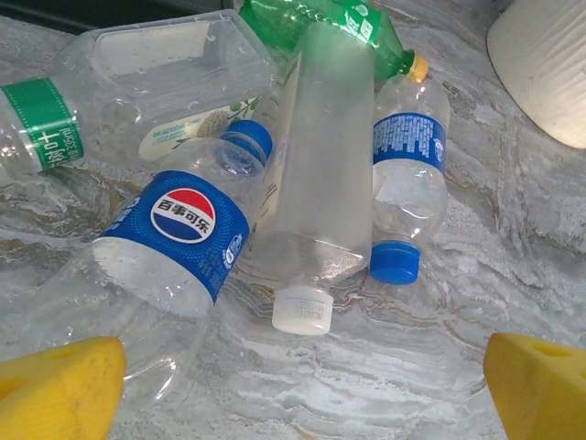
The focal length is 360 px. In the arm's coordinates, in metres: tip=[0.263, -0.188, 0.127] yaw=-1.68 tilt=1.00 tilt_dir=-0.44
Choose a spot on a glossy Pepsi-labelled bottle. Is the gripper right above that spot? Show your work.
Glossy Pepsi-labelled bottle: pixel (184, 234)
Going straight down, the gripper lands at: (205, 379)
Offset right in the image ≈ -0.029 m
Offset up in the image ≈ 0.049 m
Image right, in the arm's axes = (cos(yaw), sin(yaw)) = (cos(-1.68), sin(-1.68)) = (-0.109, -0.994)
Image up, in the arm's axes = (-sin(yaw), cos(yaw)) = (0.994, -0.109)
Move = offset right × image right + offset up × image up = -0.029 × (-0.109, -0.994) + 0.049 × (0.994, -0.109) = (0.052, 0.023) m
New position = tip + move = (0.263, -0.188) + (0.052, 0.023) = (0.315, -0.165) m
Length of the move = √(0.052² + 0.023²) = 0.057 m
Lined up (within 0.02 m)? 0.057 ≥ 0.02, so no
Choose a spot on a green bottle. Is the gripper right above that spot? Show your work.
Green bottle: pixel (316, 16)
Going straight down, the gripper lands at: (205, 379)
Offset right in the image ≈ 0.037 m
Offset up in the image ≈ 0.237 m
Image right, in the arm's axes = (cos(yaw), sin(yaw)) = (cos(-1.68), sin(-1.68)) = (-0.109, -0.994)
Image up, in the arm's axes = (-sin(yaw), cos(yaw)) = (0.994, -0.109)
Move = offset right × image right + offset up × image up = 0.037 × (-0.109, -0.994) + 0.237 × (0.994, -0.109) = (0.232, -0.063) m
New position = tip + move = (0.263, -0.188) + (0.232, -0.063) = (0.495, -0.251) m
Length of the move = √(0.232² + (-0.063)²) = 0.240 m
Lined up (within 0.02 m)? 0.240 ≥ 0.02, so no
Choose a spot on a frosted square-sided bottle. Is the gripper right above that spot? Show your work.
Frosted square-sided bottle: pixel (320, 175)
Going straight down, the gripper lands at: (205, 379)
Offset right in the image ≈ 0.037 m
Offset up in the image ≈ 0.100 m
Image right, in the arm's axes = (cos(yaw), sin(yaw)) = (cos(-1.68), sin(-1.68)) = (-0.109, -0.994)
Image up, in the arm's axes = (-sin(yaw), cos(yaw)) = (0.994, -0.109)
Move = offset right × image right + offset up × image up = 0.037 × (-0.109, -0.994) + 0.100 × (0.994, -0.109) = (0.095, -0.048) m
New position = tip + move = (0.263, -0.188) + (0.095, -0.048) = (0.358, -0.236) m
Length of the move = √(0.095² + (-0.048)²) = 0.106 m
Lined up (within 0.02 m)? 0.106 ≥ 0.02, so no
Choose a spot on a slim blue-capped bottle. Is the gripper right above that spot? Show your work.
Slim blue-capped bottle: pixel (411, 175)
Going straight down, the gripper lands at: (205, 379)
Offset right in the image ≈ 0.103 m
Offset up in the image ≈ 0.119 m
Image right, in the arm's axes = (cos(yaw), sin(yaw)) = (cos(-1.68), sin(-1.68)) = (-0.109, -0.994)
Image up, in the arm's axes = (-sin(yaw), cos(yaw)) = (0.994, -0.109)
Move = offset right × image right + offset up × image up = 0.103 × (-0.109, -0.994) + 0.119 × (0.994, -0.109) = (0.107, -0.115) m
New position = tip + move = (0.263, -0.188) + (0.107, -0.115) = (0.370, -0.303) m
Length of the move = √(0.107² + (-0.115)²) = 0.157 m
Lined up (within 0.02 m)? 0.157 ≥ 0.02, so no
